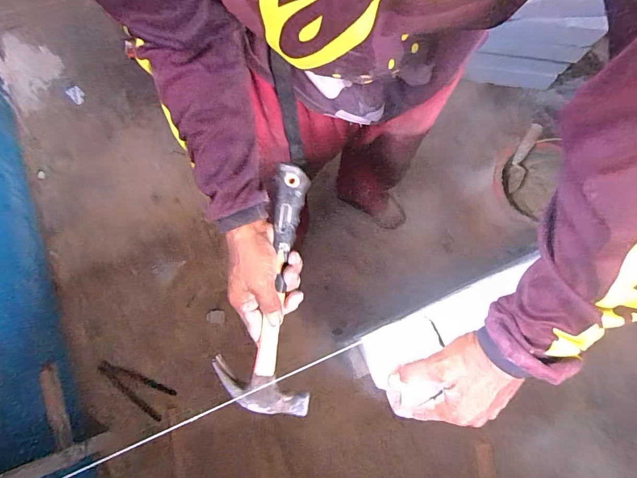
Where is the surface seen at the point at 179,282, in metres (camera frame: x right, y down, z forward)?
(-0.439, 0.136, 1.185)

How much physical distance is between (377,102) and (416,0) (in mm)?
192

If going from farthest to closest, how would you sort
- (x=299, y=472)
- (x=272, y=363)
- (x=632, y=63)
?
(x=299, y=472), (x=272, y=363), (x=632, y=63)

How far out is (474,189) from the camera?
132.4 cm

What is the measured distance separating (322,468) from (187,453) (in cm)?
38.9

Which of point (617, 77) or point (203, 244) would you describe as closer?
point (617, 77)

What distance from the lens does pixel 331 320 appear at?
3.743 ft

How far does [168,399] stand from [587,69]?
1770mm

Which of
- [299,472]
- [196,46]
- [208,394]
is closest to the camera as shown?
[196,46]

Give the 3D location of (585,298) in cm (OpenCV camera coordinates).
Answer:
(19.1, 4.2, 26.8)

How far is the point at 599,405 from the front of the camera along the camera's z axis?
4.087 ft

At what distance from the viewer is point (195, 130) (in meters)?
0.385

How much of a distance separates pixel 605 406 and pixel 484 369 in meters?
1.293

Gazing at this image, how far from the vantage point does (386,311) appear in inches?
45.68

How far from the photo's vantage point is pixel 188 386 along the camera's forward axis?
1168 mm

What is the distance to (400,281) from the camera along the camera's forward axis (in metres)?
1.210

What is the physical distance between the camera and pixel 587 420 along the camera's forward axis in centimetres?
123.0

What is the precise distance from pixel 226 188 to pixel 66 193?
112.0 cm

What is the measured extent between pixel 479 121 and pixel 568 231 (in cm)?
128.4

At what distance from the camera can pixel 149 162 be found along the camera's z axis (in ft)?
4.416

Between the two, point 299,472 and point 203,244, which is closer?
point 299,472

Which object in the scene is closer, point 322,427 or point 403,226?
point 322,427

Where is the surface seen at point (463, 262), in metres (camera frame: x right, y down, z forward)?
(0.478, 0.078, 1.238)
